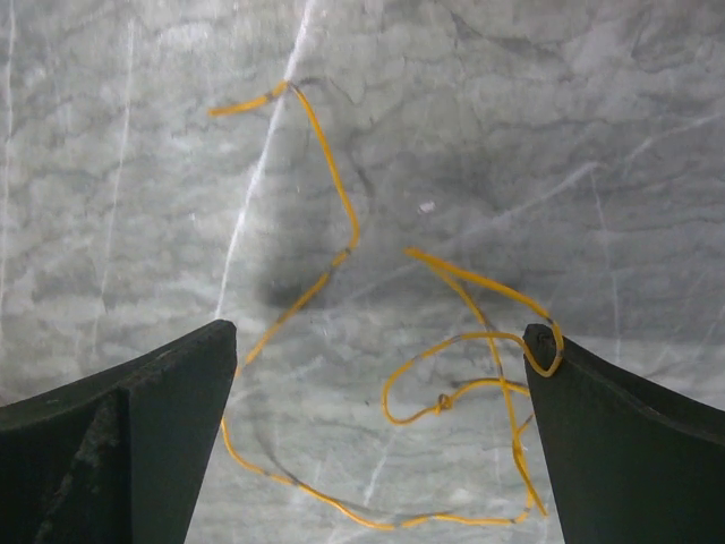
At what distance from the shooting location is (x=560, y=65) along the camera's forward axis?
118 mm

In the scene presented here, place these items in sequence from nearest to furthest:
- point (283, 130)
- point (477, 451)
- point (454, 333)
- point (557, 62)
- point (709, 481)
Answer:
point (709, 481)
point (557, 62)
point (283, 130)
point (454, 333)
point (477, 451)

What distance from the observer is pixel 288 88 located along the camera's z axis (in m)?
0.133

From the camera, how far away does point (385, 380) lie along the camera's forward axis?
0.566 ft

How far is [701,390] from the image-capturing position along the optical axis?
6.01 inches

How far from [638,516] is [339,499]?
0.497 ft

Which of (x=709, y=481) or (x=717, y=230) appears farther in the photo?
(x=717, y=230)

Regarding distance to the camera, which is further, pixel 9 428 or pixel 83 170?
pixel 83 170

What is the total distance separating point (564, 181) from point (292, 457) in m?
0.145

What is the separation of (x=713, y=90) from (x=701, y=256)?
46 millimetres

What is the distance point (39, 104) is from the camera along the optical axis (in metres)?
0.148

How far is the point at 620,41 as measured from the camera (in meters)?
0.113

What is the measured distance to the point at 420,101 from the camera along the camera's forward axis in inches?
5.05

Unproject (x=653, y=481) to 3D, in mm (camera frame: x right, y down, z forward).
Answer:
(44, 32, 71)

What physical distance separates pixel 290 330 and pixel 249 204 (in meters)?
0.045

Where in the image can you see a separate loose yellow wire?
(452, 375)

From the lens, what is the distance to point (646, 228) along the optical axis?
0.435 feet

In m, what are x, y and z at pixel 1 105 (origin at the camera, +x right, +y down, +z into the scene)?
(-0.106, -0.049, 0.150)
